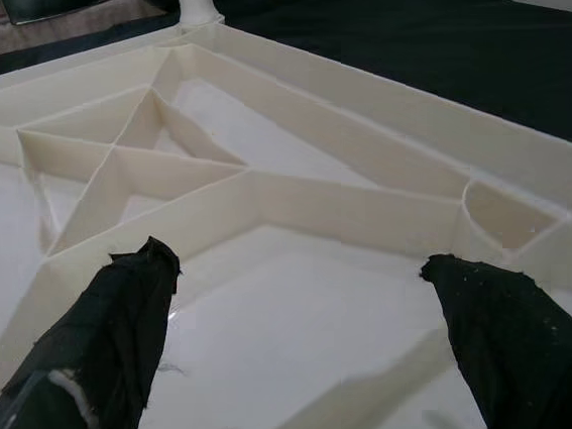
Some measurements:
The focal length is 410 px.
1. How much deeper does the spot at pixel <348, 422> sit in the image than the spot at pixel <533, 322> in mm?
58 millimetres
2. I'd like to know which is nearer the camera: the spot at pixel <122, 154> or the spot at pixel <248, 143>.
the spot at pixel <122, 154>
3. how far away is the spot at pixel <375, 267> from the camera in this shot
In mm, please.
183 millimetres
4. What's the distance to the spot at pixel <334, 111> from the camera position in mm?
248 millimetres
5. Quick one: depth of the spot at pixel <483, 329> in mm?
78 millimetres
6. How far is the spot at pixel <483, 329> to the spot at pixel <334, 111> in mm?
190 millimetres
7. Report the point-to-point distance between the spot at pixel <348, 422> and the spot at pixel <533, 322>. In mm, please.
77 millimetres
